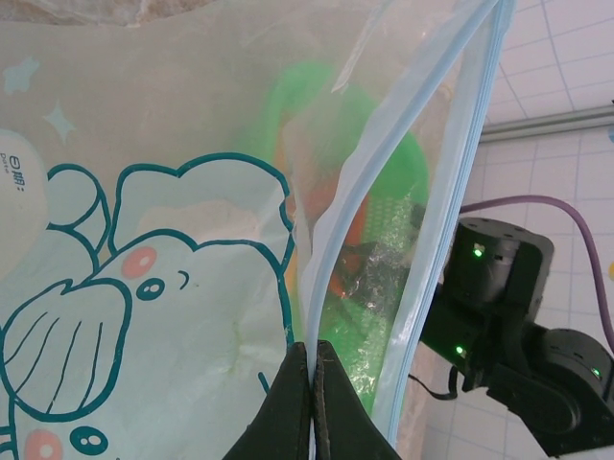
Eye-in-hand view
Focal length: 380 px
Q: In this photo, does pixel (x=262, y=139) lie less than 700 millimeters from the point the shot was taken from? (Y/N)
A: Y
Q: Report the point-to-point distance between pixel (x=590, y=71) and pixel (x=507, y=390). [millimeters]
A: roughly 619 millimeters
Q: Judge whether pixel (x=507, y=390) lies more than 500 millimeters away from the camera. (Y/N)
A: N
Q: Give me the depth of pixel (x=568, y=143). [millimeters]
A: roughly 746 millimeters
